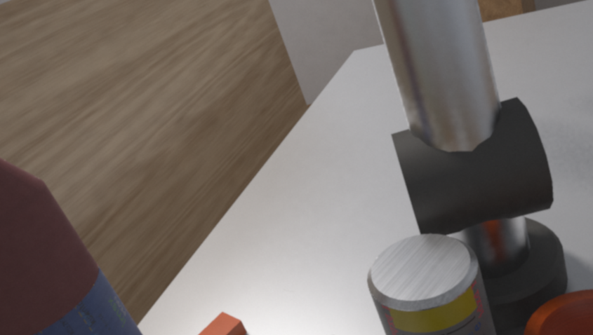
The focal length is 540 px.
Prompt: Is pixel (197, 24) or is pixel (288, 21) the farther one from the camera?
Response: pixel (288, 21)

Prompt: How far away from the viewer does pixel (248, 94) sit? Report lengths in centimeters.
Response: roughly 114.3 cm

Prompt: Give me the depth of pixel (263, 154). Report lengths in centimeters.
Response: roughly 117.1 cm

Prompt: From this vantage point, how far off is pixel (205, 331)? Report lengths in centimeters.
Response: roughly 52.7 cm

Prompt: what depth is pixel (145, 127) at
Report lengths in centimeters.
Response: roughly 87.5 cm

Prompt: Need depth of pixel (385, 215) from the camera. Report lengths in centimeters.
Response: roughly 62.1 cm

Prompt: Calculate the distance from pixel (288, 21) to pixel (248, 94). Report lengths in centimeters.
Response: roughly 185.0 cm

